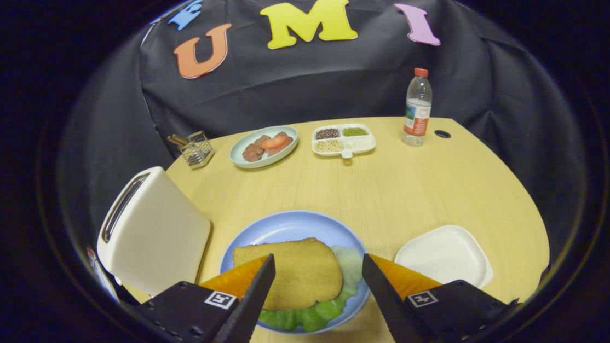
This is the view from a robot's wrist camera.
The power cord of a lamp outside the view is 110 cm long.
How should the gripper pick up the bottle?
Gently around its sides, keeping it upright.
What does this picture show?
A gripper is held over a table set with food, dishes, a toaster and a bottle, with dark cloth behind it.
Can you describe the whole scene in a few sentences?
A pale wooden table stands in front of dark cloth with large colorful letters on it. On the table are a white toaster, a blue plate with a slice of bread on green leaves, a dish of reddish food, a divided tray, a bottle with a red cap and an empty white plate. Two gripper fingers reach in from the bottom of the view.
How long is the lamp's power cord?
110 cm
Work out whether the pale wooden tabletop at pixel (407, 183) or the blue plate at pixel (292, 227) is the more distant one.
I think the pale wooden tabletop.
